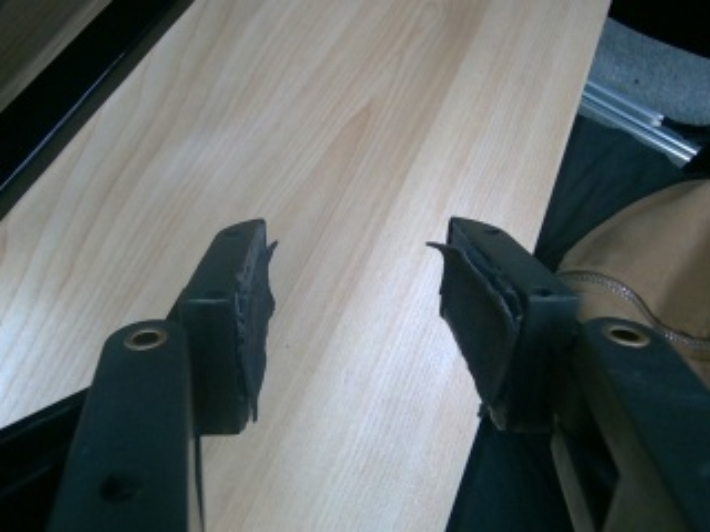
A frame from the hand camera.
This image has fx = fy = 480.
Looking at this photo, what's the depth of the tan sleeve at pixel (695, 278)?
A: 3.1 cm
B: 14.3 cm
C: 30.9 cm
D: 6.6 cm
Answer: C
Which lies at a shorter distance from the camera: the spot at pixel (43, 187) or the spot at pixel (675, 65)?
A: the spot at pixel (675, 65)
B: the spot at pixel (43, 187)
Answer: B
The spot at pixel (309, 395) vs the spot at pixel (498, 134): is the first one nearer the camera?
A: No
B: Yes
Answer: B
From this vantage point, how far off is the spot at pixel (422, 484)?
A: 13.9 cm
B: 5.4 cm
C: 22.3 cm
D: 8.6 cm
Answer: C
Work out how much farther the spot at pixel (677, 218) lies from the camera than the spot at pixel (411, 448) does.
A: 16.5 cm
B: 10.1 cm
Answer: B
In the actual world, the tan sleeve at pixel (695, 278) is how far from the spot at pixel (43, 187)?
A: 37.5 cm
B: 180.7 cm
C: 82.4 cm
Answer: A
Can you measure the spot at pixel (422, 484) to the spot at pixel (411, 448)?
Answer: 1.6 cm
